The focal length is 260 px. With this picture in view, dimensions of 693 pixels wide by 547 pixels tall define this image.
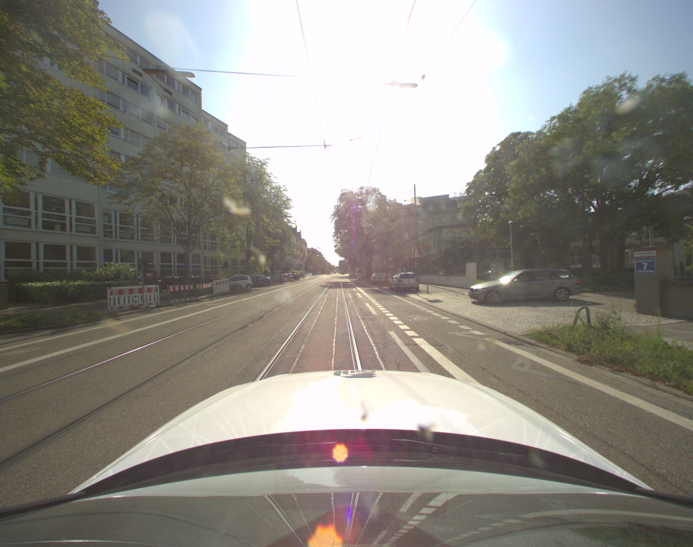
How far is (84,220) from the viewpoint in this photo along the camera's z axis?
23.3 m

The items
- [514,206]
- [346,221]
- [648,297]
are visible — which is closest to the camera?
[648,297]

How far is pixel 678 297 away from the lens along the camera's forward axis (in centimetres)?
705

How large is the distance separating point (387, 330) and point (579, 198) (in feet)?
62.7

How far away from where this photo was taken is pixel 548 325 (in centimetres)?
646

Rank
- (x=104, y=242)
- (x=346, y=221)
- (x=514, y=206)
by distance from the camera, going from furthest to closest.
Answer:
(x=346, y=221), (x=104, y=242), (x=514, y=206)

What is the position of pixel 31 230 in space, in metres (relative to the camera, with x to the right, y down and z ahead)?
(-23.79, -3.02, 19.26)

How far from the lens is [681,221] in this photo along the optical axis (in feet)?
47.7

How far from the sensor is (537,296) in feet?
36.7

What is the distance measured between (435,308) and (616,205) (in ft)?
51.8

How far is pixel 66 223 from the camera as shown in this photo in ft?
68.8

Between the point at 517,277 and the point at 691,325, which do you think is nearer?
the point at 691,325

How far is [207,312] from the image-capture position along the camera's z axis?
10429 mm

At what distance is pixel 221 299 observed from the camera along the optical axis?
52.2 ft

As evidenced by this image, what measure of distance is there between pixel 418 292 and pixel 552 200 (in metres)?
11.2

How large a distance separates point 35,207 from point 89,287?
10243 mm

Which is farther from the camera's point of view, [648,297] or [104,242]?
[104,242]

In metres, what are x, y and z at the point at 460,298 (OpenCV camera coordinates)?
(5.82, 1.39, 13.87)

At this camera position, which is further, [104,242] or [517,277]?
[104,242]

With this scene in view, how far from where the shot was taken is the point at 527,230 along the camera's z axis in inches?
904

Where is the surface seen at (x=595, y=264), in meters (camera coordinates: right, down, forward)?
(30.05, -0.94, 31.90)

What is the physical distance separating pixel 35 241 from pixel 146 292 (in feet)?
51.8

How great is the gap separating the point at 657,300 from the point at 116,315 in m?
17.7
